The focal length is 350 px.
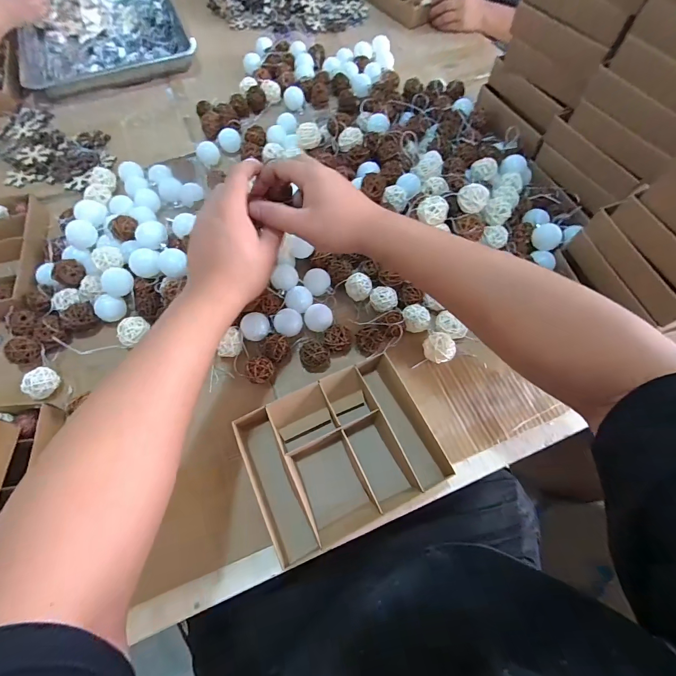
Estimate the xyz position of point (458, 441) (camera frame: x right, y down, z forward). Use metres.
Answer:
(0.151, 0.129, 0.439)

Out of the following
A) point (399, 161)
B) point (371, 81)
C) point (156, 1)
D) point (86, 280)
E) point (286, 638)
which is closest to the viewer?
point (286, 638)

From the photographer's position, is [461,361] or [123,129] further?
[123,129]

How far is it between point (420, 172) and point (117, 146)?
0.553m

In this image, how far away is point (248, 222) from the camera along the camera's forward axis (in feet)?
1.074

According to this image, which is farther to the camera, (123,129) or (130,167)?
(123,129)

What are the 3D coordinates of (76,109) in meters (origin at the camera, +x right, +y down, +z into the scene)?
(-0.516, -0.451, 0.690)

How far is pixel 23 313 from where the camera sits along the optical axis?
1.552 ft

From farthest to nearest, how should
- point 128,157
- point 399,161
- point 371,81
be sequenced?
point 371,81
point 128,157
point 399,161

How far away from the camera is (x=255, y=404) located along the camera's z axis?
1.506ft

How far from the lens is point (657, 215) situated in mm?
398

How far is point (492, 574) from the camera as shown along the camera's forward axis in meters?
0.347

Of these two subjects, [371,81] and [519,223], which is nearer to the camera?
[519,223]

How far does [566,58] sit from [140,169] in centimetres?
67.9

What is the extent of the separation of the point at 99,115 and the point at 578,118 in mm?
844

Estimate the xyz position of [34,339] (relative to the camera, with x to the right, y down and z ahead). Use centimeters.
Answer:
(-39.8, 0.2, 45.9)

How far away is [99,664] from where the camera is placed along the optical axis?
0.577ft

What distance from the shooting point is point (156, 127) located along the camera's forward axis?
672 millimetres

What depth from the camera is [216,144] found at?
2.085 feet

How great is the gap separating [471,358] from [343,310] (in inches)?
7.60

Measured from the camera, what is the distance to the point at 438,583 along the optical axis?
36.3cm

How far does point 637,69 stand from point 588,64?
7.0 cm

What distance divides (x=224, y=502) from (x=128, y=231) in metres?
0.406
